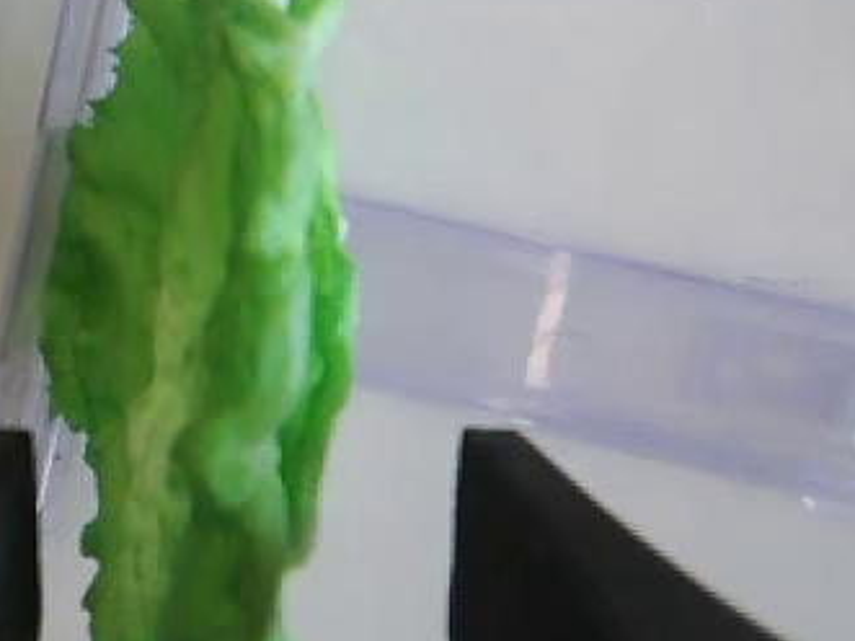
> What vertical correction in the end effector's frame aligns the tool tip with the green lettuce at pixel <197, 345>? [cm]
The TCP, moving up or down in the gripper's own frame to center on the green lettuce at pixel <197, 345>, needs to go 2.4cm up.
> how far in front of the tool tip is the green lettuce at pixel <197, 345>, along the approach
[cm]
Along where the gripper points, the separation between its tips and the green lettuce at pixel <197, 345> is 0.5cm.
